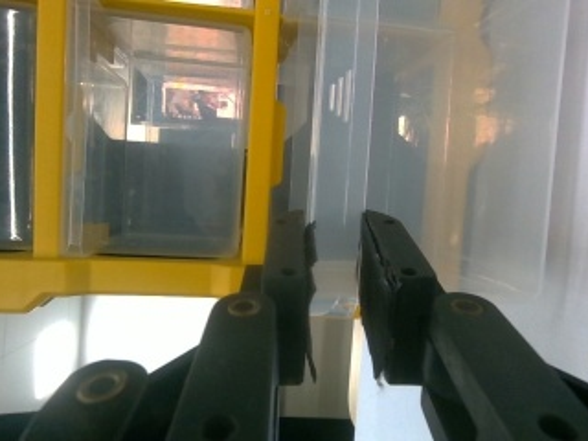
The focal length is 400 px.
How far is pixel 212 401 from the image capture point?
1.99 inches

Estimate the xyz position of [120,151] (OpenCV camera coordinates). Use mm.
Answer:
(-83, -33, 190)

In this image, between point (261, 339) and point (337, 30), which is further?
point (337, 30)

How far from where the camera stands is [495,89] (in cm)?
19.4

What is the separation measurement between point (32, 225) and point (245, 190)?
100mm

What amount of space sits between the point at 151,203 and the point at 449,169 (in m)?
0.149

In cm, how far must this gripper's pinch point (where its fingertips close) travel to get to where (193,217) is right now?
10.2

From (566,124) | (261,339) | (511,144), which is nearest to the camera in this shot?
(261,339)

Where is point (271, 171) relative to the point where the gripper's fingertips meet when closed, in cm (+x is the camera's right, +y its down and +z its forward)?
(-2.1, -3.1, 8.0)

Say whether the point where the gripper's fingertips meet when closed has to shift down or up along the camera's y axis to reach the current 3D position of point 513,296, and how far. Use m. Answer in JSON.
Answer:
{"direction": "down", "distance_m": 0.026}

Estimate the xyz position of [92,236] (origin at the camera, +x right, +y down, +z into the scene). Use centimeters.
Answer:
(-9.5, 0.7, 18.7)

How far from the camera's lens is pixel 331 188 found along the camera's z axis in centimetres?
9.5

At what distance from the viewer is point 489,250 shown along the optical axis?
193 millimetres

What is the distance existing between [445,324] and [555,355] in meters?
0.119

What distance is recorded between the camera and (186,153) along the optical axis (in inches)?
7.63

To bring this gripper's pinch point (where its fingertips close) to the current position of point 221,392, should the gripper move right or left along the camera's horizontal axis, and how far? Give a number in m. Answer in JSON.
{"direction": "left", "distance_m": 0.019}

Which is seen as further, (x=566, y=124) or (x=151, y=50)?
(x=151, y=50)

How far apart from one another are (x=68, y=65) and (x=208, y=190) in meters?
0.084

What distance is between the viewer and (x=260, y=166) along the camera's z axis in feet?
0.627

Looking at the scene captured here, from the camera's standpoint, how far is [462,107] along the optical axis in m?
0.197

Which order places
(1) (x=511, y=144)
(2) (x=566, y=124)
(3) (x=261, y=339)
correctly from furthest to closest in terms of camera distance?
(1) (x=511, y=144)
(2) (x=566, y=124)
(3) (x=261, y=339)

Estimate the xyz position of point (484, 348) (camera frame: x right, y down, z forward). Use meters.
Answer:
(0.029, 0.020, 0.061)

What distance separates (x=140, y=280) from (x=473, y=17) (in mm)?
208

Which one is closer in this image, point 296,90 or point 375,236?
point 375,236

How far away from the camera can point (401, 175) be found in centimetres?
19.4

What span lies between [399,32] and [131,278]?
0.565 ft

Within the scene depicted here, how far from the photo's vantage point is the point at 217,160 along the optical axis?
196mm
